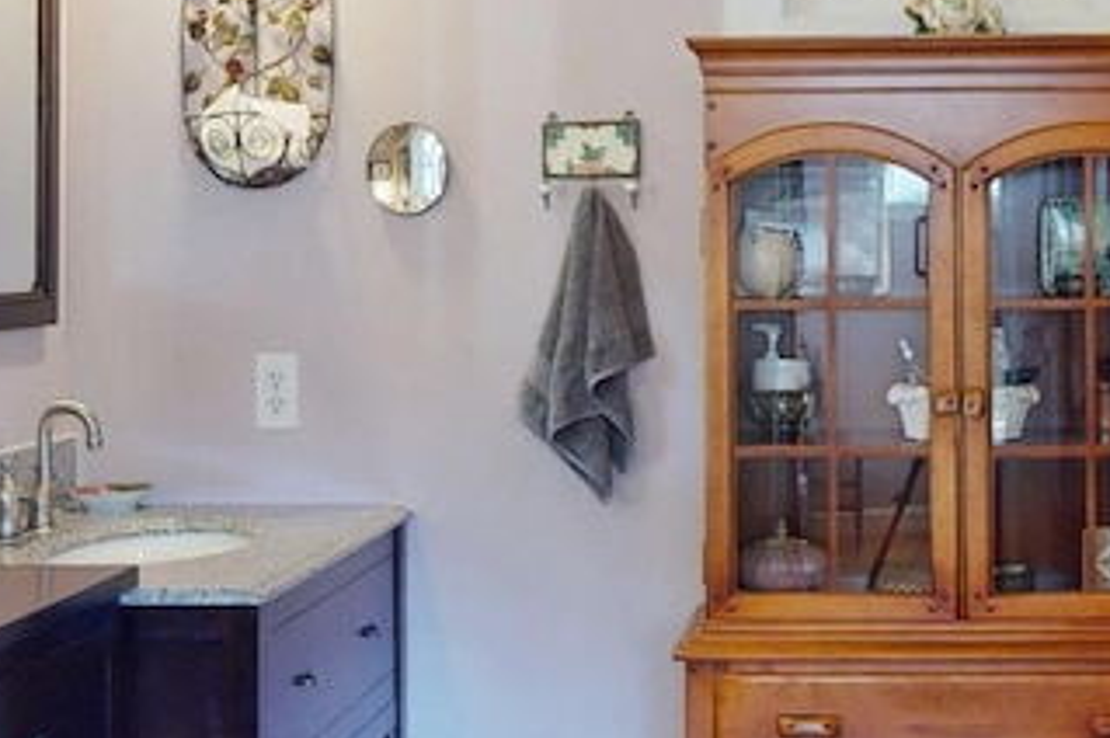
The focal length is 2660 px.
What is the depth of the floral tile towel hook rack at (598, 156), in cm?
426.6
